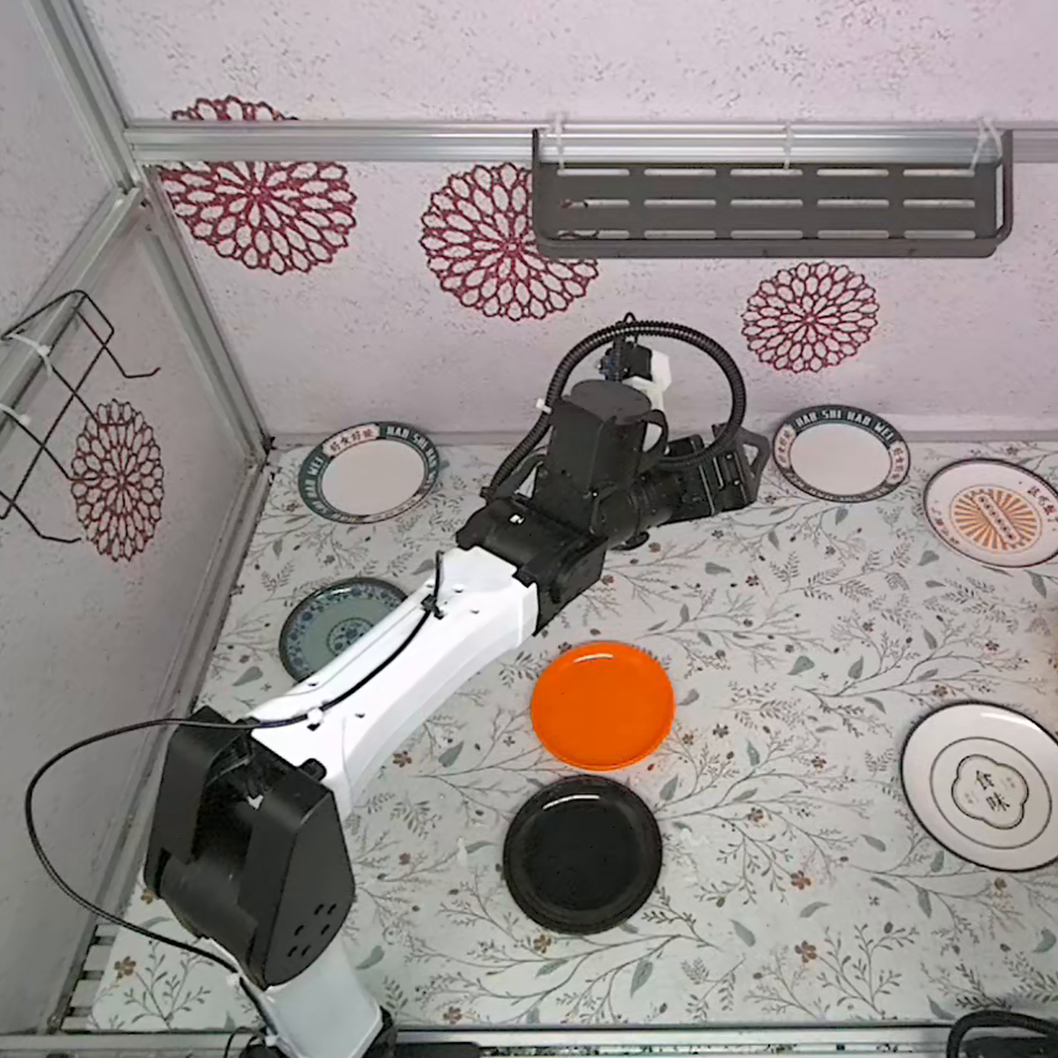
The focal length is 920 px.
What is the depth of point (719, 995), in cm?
80.7
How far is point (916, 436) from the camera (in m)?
1.253
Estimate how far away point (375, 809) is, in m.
0.918
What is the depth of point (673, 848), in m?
0.890
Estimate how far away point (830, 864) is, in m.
0.883
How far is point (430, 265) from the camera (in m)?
1.088
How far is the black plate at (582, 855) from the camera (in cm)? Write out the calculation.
Physical size ~ 15.1 cm
Opposite edges: (503, 855), (662, 855)
Size in the image = 662 - 503 = 159 px
Distance = focal length * physical size / size in the image = 920 * 15.1 / 159 = 87.4 cm
